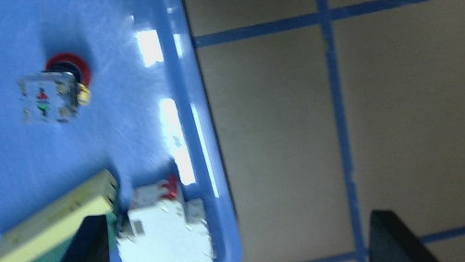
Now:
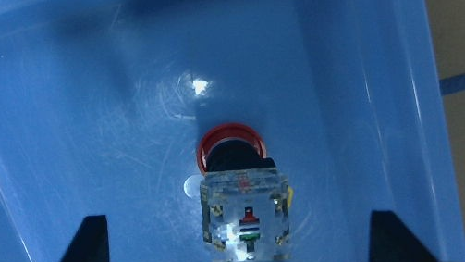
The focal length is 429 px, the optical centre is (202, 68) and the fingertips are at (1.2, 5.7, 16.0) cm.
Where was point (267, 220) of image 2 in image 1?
[52, 97]
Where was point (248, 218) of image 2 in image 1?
[41, 95]
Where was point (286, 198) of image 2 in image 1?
[72, 89]
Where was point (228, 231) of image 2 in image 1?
[30, 103]
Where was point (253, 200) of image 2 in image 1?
[44, 84]
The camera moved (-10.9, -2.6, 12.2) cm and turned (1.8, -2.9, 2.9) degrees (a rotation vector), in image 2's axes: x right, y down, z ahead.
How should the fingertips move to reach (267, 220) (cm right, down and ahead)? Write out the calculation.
Same point in image 1: (52, 97)
Lens distortion: small
Without the rotation = (52, 97) rotated by (-1.8, 2.9, -2.9) degrees = (78, 117)
Parallax in x = 78 - 267 = -189 px
Pixels from centre = 78 - 202 = -124 px
Depth = (focal length × move right - pixels from centre × move ahead) / parallax = (429 × (-10.9) - (-124) × 12.2) / (-189) = (-4676.1 - (-1512.8)) / (-189) = -3163.3 / (-189) = 16.7 cm
Right of the camera = (x - centre x) × depth / focal length = (267 - 202) × 16.7 / 429 = 2.5 cm
Down from the camera = (y - centre y) × depth / focal length = (220 - 68) × 16.7 / 429 = 5.9 cm
From the fingertips = (right, down, depth) - fingertips = (2.5, 5.9, 16.7) - (1.2, 5.7, 16.0) = (1.3, 0.2, 0.7) cm
Between the fingers? maybe
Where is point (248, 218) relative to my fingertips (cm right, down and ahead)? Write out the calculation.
Same point in image 1: (41, 95)
Lens distortion: small
Without the rotation = (41, 95) rotated by (-1.8, 2.9, -2.9) degrees = (67, 115)
Parallax in x = 67 - 248 = -181 px
Pixels from centre = 67 - 202 = -135 px
Depth = (focal length × move right - pixels from centre × move ahead) / parallax = (429 × (-10.9) - (-135) × 12.2) / (-181) = (-4676.1 - (-1647)) / (-181) = -3029.1 / (-181) = 16.7 cm
Right of the camera = (x - centre x) × depth / focal length = (248 - 202) × 16.7 / 429 = 1.8 cm
Down from the camera = (y - centre y) × depth / focal length = (218 - 68) × 16.7 / 429 = 5.8 cm
From the fingertips = (right, down, depth) - fingertips = (1.8, 5.8, 16.7) - (1.2, 5.7, 16.0) = (0.6, 0.1, 0.7) cm
Between the fingers? maybe
